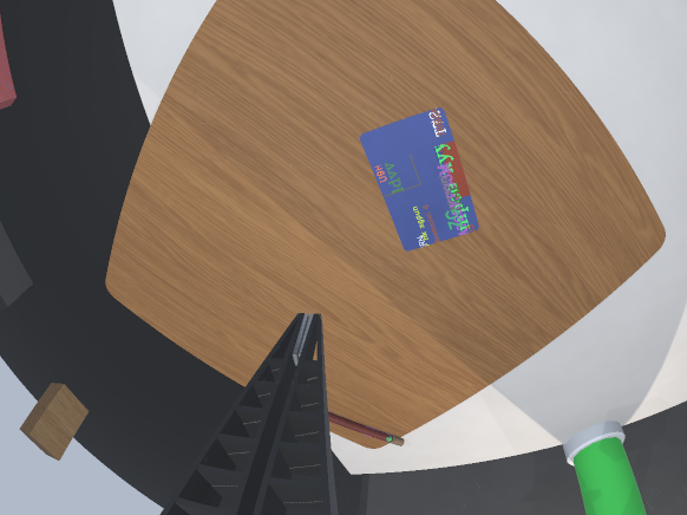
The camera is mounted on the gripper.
Looking through the camera, the card is about 8.3 inches away.
With respect to the fingers, the card is located on the right.
The gap between the jaw tips and the pen is about 10.3 inches.
Looking through the wrist camera, the vertical separation between the gripper's forward line and the card is 1.2 inches up.
